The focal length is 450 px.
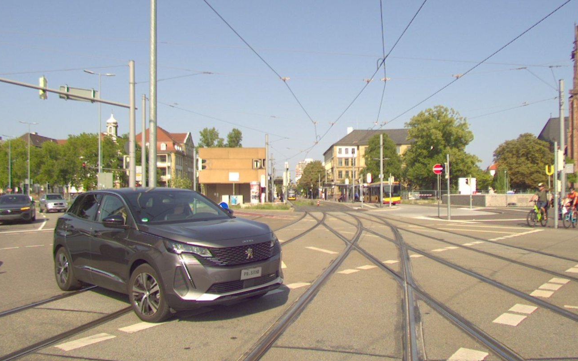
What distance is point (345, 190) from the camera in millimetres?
68887

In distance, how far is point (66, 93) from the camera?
60.3 ft

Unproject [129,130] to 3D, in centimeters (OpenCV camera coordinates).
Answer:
(-705, -213, 1970)

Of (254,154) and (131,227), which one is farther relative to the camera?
(254,154)

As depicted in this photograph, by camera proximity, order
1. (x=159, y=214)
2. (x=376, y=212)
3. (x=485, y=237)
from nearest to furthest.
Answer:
(x=159, y=214), (x=485, y=237), (x=376, y=212)

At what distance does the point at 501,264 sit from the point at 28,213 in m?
25.0

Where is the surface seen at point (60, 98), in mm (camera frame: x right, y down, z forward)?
(-9380, -3259, 18356)

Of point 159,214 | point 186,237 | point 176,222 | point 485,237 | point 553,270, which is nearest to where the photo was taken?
point 186,237

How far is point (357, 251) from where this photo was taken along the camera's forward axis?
471 inches

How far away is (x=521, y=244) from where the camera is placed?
43.7 ft

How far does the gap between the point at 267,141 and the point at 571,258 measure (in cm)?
3536

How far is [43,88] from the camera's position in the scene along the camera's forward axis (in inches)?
708

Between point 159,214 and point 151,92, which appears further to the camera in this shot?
point 151,92

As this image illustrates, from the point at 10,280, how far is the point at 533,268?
397 inches

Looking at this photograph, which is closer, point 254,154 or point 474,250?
point 474,250

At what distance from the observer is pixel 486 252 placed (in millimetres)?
11429

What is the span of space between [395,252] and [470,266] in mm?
2527

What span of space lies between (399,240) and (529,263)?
17.8 feet

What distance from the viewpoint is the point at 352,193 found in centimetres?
6435

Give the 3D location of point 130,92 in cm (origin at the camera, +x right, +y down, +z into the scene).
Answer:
(-694, -374, 1963)

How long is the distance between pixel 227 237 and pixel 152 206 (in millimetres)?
2202

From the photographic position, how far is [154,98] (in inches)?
505

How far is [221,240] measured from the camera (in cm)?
554
